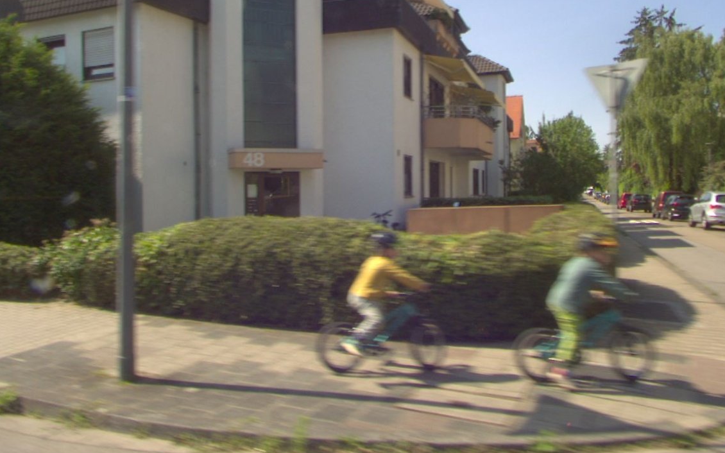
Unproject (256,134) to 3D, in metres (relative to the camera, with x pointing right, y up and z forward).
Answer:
(-2.75, 2.30, 16.17)

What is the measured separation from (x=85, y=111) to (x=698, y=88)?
45.6 m

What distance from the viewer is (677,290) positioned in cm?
919

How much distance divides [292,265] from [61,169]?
7041 millimetres

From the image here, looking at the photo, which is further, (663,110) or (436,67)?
(663,110)

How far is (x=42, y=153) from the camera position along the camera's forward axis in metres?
11.3

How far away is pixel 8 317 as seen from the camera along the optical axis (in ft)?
25.1

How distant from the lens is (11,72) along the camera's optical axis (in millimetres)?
11225

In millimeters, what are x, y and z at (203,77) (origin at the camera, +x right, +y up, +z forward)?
(-4183, 3751, 16312)

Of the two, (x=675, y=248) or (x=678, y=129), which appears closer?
(x=675, y=248)

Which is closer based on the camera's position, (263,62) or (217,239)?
(217,239)

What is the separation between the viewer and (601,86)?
859cm

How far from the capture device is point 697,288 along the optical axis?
9.64 meters

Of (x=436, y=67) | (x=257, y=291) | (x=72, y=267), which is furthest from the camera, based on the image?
(x=436, y=67)

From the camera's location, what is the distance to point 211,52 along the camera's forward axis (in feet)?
52.2

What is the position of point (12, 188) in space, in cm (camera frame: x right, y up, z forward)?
(-608, 63, 1088)

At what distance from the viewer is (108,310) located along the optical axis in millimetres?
7756

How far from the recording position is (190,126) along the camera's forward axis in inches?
627

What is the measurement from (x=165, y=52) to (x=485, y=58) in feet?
80.1

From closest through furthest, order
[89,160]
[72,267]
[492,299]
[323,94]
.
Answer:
[492,299], [72,267], [89,160], [323,94]

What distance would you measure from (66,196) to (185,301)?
19.1ft

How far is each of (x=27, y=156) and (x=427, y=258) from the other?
840cm

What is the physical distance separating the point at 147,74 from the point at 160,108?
0.88m
